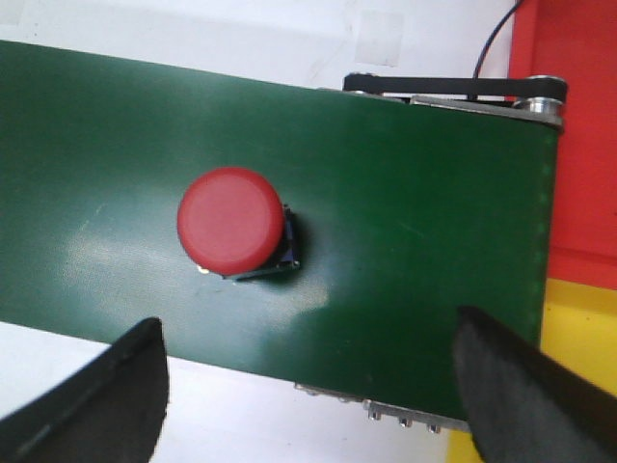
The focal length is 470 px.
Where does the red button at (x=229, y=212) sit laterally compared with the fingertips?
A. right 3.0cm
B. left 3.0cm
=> B
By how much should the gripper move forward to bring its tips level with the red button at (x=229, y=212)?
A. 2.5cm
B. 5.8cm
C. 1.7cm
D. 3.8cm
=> B
